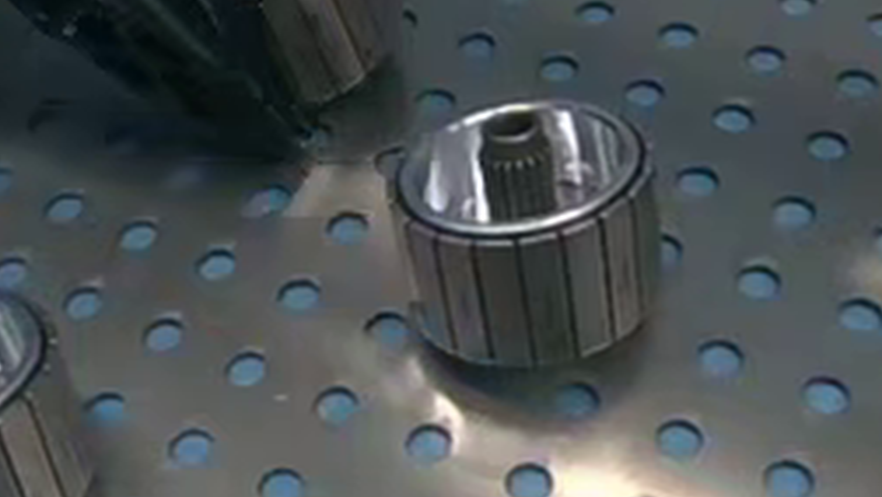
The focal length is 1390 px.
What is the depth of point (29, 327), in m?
0.193
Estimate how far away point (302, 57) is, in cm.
23.9
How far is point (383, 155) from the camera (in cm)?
24.1
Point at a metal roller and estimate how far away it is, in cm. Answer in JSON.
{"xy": [523, 201], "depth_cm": 20.0}
